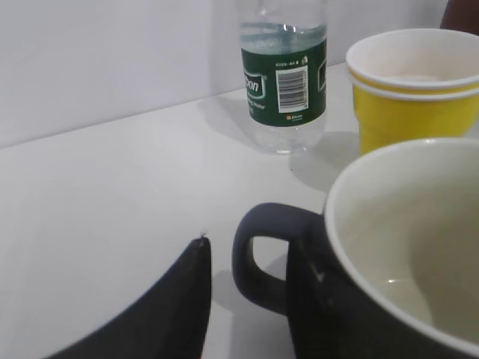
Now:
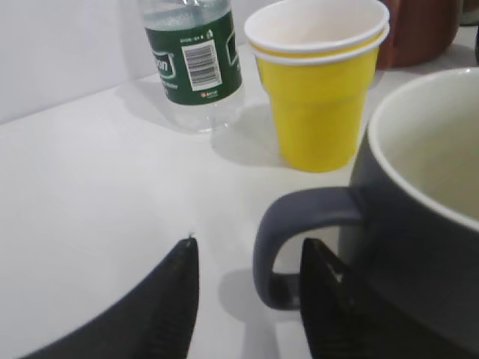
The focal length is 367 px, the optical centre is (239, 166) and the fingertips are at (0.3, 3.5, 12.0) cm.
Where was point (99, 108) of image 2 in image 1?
[182, 119]
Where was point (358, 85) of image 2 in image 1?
[458, 127]
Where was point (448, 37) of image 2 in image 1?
out of view
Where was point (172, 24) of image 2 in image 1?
[269, 48]
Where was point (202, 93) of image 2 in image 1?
[287, 115]
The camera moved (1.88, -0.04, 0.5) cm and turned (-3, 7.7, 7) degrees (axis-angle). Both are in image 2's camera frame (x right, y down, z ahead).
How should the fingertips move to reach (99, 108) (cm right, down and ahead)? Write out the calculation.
Same point in image 1: (182, 119)
Lens distortion: small, but the point shifts too little to triangulate reliably
Estimated depth ≈ 32.5 cm
Right of the camera = (x - centre x) × depth / focal length = (99 - 239) × 32.5 / 367 = -12.4 cm
Down from the camera = (y - centre y) × depth / focal length = (108 - 166) × 32.5 / 367 = -5.1 cm
From the fingertips = (right, down, depth) - fingertips = (-12.4, -5.1, 32.5) - (0.3, 3.5, 12.0) = (-12.7, -8.6, 20.5) cm
Between the fingers? no
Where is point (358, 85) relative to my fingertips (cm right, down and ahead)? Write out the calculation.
Same point in image 1: (458, 127)
Lens distortion: small
With the camera's turn undone = (458, 127) rotated by (3, -7.7, -7) degrees = (390, 89)
Shift in x = 390 - 358 = 32 px
Pixels from centre = 390 - 239 = 151 px
Depth = (focal length × move right - pixels from centre × move ahead) / shift = (367 × 1.88 - 151 × 0.5) / 32 = (689.96 - 75.5) / 32 = 614.46 / 32 = 19.2 cm
Right of the camera = (x - centre x) × depth / focal length = (358 - 239) × 19.2 / 367 = 6.2 cm
Down from the camera = (y - centre y) × depth / focal length = (85 - 166) × 19.2 / 367 = -4.2 cm
From the fingertips = (right, down, depth) - fingertips = (6.2, -4.2, 19.2) - (0.3, 3.5, 12.0) = (5.9, -7.7, 7.2) cm
Between the fingers? no
